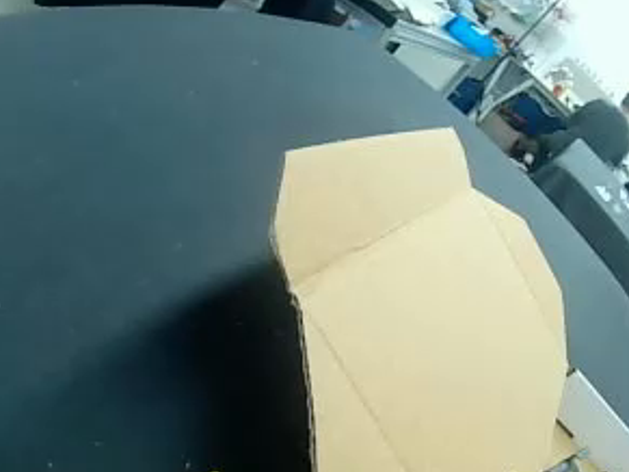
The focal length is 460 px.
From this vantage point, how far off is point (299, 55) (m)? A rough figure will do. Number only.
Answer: 0.52
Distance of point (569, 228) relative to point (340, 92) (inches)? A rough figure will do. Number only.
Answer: 17
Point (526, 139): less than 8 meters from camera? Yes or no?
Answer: yes
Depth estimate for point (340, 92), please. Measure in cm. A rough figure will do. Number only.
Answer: 49
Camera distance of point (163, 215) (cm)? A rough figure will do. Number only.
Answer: 24
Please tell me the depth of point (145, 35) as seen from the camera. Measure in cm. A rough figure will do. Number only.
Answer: 38
